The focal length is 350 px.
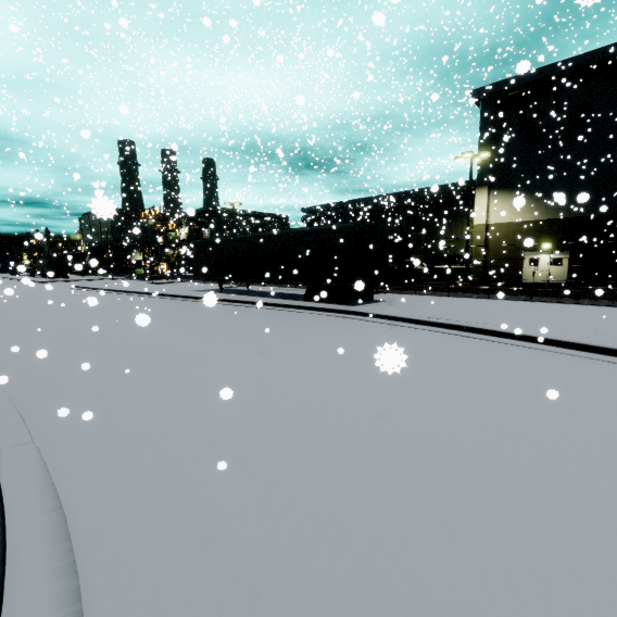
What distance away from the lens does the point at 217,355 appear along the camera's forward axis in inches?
344

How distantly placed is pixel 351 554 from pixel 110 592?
1.74 metres

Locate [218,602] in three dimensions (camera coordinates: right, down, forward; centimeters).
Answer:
(-61, 199, 229)

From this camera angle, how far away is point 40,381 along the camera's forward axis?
7100 millimetres

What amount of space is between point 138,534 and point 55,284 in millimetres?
53443

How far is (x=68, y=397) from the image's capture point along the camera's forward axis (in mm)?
6198

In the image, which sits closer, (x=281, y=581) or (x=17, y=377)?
(x=281, y=581)

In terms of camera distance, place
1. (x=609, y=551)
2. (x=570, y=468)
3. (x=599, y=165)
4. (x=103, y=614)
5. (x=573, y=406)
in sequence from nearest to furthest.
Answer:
1. (x=103, y=614)
2. (x=609, y=551)
3. (x=570, y=468)
4. (x=573, y=406)
5. (x=599, y=165)

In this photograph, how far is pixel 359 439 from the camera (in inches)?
173

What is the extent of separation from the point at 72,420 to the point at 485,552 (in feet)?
18.2

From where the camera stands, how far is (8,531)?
114 inches

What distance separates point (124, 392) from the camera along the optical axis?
6.33 metres

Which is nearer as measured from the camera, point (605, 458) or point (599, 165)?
point (605, 458)

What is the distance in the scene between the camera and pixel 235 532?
2.91 metres

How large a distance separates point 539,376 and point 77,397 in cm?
856

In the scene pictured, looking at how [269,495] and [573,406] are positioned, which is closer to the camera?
[269,495]

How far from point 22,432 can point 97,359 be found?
4.30m

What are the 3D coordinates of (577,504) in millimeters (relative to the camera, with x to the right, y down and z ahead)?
(2486, 1819, 3087)

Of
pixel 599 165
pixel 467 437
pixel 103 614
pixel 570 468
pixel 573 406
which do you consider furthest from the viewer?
pixel 599 165

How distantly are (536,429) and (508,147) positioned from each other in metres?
31.0

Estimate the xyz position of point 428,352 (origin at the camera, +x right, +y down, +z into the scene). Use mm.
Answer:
(2980, 1112, 8514)

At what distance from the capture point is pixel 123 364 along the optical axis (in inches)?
323

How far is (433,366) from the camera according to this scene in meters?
7.37
